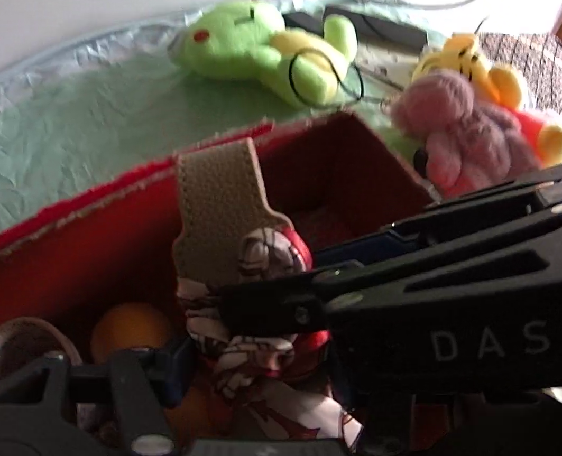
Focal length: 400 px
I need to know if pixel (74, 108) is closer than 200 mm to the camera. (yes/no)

no

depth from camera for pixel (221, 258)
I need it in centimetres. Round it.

Roughly 12 cm from the viewpoint.

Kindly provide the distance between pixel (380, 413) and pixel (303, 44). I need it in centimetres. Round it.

They're about 37 cm apart.

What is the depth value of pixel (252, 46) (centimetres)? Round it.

The camera is 36 cm from pixel (252, 46).

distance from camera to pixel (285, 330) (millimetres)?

It's 106 mm away.

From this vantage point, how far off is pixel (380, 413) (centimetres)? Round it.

The camera is 7 cm from pixel (380, 413).

